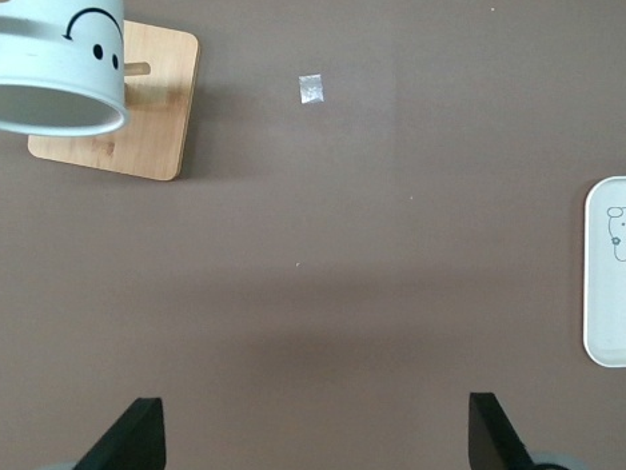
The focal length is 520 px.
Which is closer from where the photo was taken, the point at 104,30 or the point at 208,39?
the point at 104,30

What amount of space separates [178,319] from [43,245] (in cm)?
17.0

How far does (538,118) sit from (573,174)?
0.246ft

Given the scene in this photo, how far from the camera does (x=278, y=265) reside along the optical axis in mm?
585

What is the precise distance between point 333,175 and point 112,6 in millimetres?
300

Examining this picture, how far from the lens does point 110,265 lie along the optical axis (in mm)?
594

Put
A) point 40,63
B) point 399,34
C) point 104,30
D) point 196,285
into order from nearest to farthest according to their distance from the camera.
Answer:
1. point 40,63
2. point 104,30
3. point 399,34
4. point 196,285

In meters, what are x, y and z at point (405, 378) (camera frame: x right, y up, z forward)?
(0.106, -0.164, 0.594)

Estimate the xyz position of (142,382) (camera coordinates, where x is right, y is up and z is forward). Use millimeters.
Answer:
(-193, -167, 608)

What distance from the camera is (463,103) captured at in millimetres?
555

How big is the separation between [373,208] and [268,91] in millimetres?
172

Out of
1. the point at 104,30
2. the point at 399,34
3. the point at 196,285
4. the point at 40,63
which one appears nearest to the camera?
the point at 40,63

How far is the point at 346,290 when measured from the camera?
585 millimetres

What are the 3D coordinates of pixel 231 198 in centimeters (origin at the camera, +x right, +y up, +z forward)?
(-8.9, 4.1, 57.9)

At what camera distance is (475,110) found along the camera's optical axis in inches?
21.85

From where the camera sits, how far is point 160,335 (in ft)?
1.971

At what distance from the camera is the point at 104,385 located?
2.004 ft

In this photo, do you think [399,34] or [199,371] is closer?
[399,34]

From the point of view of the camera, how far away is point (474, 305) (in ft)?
1.905

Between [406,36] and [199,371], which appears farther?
[199,371]

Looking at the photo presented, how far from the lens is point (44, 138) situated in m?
0.573

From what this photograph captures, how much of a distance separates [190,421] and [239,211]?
248 mm

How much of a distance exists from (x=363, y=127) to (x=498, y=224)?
187 mm
